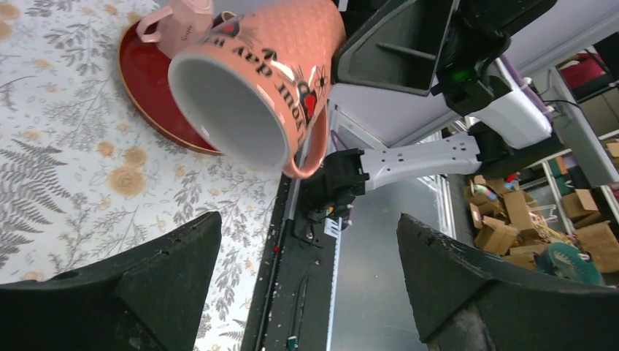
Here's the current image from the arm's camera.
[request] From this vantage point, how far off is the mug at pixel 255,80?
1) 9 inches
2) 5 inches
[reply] 2) 5 inches
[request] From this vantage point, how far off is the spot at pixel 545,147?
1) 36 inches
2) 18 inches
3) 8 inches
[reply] 2) 18 inches
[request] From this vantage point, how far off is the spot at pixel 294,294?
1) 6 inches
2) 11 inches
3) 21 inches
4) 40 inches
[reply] 3) 21 inches
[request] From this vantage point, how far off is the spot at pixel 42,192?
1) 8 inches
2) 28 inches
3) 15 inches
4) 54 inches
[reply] 3) 15 inches
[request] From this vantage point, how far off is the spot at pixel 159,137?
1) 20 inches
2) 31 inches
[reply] 1) 20 inches
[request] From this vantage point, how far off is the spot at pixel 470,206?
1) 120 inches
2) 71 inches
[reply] 1) 120 inches
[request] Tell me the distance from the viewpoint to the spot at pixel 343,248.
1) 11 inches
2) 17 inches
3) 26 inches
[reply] 3) 26 inches
